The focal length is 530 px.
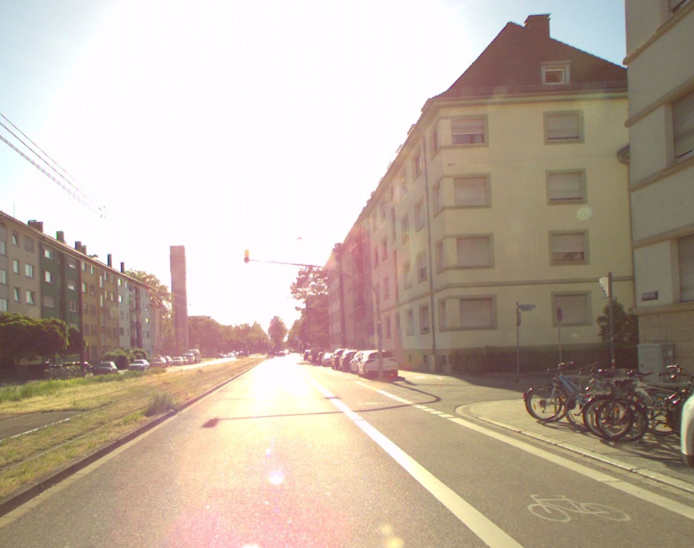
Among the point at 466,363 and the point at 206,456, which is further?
the point at 466,363

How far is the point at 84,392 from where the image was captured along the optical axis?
20.6 m

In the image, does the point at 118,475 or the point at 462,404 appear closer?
the point at 118,475

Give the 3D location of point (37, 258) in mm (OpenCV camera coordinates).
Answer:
(-34132, -1912, 55034)

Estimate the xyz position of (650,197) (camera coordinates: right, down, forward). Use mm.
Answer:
(6961, -1659, 14130)

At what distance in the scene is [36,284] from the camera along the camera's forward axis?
54.0 meters

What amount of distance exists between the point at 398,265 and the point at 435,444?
31572 millimetres

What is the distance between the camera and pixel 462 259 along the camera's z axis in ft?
95.5

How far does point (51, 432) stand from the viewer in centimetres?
955

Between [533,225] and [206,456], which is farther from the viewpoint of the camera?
[533,225]

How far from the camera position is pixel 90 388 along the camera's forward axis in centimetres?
2317

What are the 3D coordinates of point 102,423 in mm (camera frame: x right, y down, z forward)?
(-5449, 3239, 10902)

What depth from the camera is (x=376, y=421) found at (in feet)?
36.1

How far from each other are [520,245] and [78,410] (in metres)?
23.1

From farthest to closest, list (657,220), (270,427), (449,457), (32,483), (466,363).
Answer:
(466,363), (657,220), (270,427), (449,457), (32,483)

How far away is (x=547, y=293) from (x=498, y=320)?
2.83m

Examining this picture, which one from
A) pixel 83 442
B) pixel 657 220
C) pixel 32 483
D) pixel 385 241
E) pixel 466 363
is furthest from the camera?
pixel 385 241

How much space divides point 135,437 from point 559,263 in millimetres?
25209

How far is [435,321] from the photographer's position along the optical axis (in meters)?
31.0

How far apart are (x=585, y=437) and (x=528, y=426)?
1.30 meters

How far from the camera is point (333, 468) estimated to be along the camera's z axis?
22.0ft

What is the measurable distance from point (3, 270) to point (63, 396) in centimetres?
3669

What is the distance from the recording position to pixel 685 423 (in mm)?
5791
